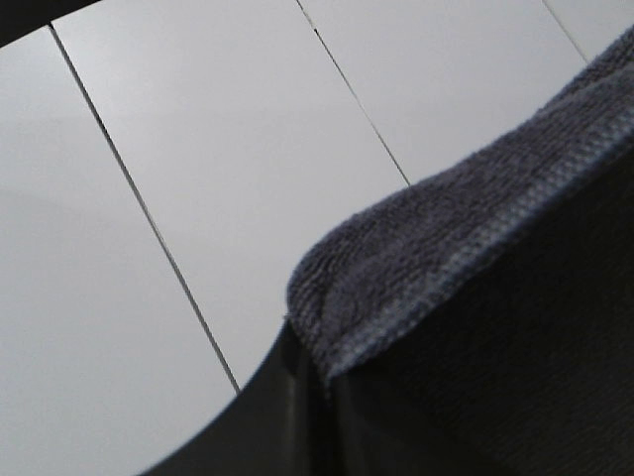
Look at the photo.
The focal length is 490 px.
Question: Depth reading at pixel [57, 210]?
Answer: 73.5 centimetres from the camera.

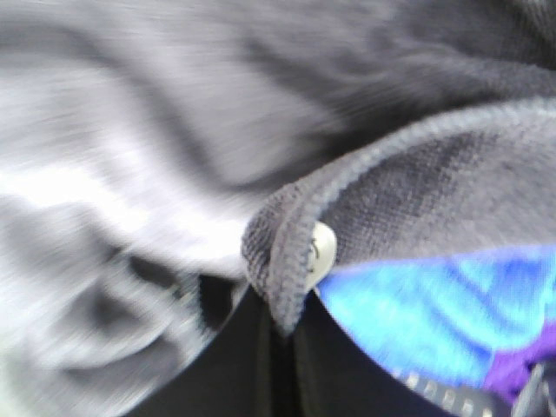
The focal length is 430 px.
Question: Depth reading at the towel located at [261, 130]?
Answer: 14.1 centimetres from the camera.

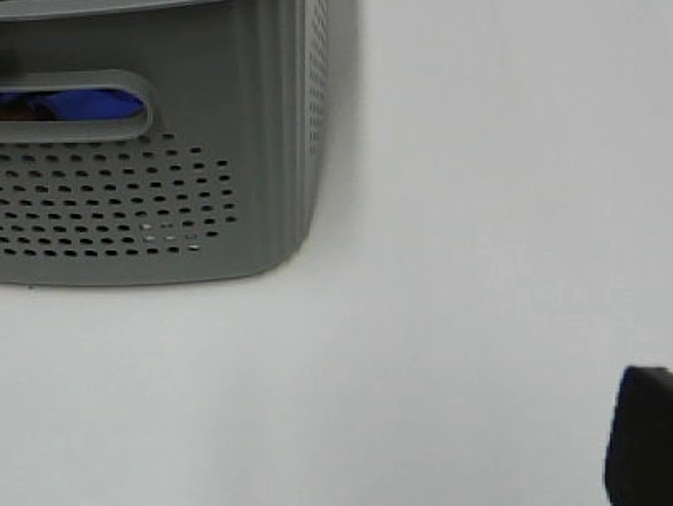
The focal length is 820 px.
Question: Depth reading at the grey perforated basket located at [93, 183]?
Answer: 35.7 centimetres from the camera.

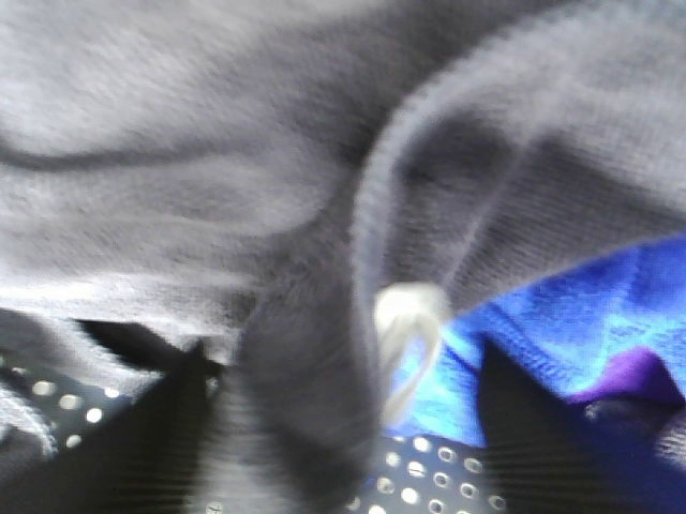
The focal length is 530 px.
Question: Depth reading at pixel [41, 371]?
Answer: 16.5 centimetres from the camera.

